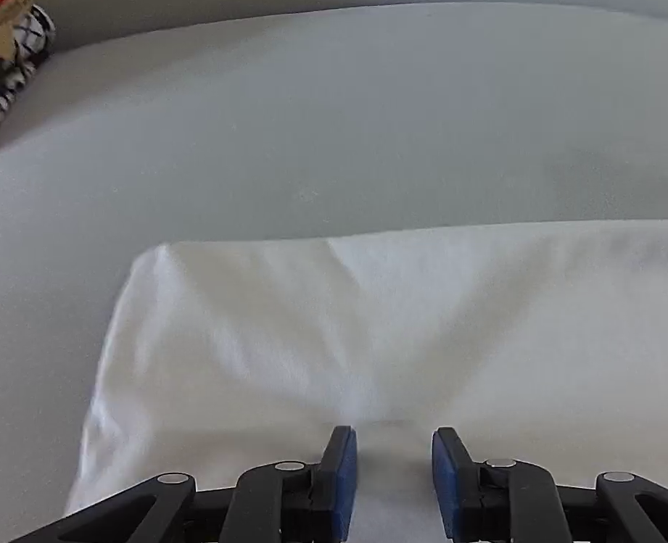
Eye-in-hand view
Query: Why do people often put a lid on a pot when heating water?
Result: A lid keeps the heat in, so the water boils sooner.
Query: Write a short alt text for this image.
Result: A robot gripper's two dark fingers above a creased white cloth on a grey surface.
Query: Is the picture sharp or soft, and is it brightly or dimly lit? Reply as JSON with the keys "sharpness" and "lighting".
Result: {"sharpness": "soft", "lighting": "dim"}
Query: Give me the range from the camera to the point near 392,110. A rough figure will do. Say it as you would aloud.
Result: Three hundred thirty millimetres
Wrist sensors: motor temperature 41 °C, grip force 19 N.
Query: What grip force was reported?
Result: 19 N
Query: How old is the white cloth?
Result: The photo can't show how old the cloth is.
